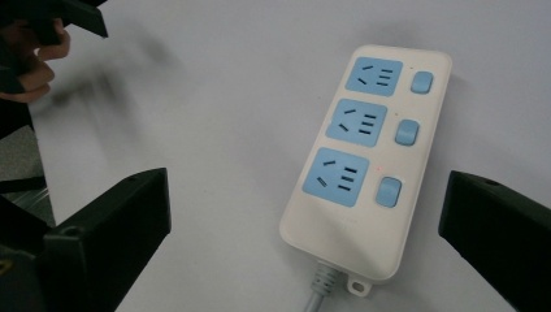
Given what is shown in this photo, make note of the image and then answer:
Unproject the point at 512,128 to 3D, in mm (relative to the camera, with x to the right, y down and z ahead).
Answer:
(161, -19, 190)

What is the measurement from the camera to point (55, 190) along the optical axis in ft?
0.93

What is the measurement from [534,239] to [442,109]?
0.557 ft

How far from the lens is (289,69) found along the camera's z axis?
0.894 feet

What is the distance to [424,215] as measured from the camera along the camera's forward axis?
0.590 feet

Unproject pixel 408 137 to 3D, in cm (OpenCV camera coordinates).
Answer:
(8.3, -1.2, 17.5)

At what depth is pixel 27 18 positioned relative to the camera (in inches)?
10.25

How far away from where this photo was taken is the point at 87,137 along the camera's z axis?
0.31 metres

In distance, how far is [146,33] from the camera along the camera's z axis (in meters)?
0.38

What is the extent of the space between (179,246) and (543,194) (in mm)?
242

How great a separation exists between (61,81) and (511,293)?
486 mm

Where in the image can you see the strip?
[368, 156]

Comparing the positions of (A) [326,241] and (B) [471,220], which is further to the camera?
(A) [326,241]

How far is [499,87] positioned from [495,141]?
0.05 metres

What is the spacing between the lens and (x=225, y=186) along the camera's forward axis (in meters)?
0.23

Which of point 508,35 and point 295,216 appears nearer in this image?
point 295,216

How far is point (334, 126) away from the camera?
0.19m

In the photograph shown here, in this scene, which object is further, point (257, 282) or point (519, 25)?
point (519, 25)
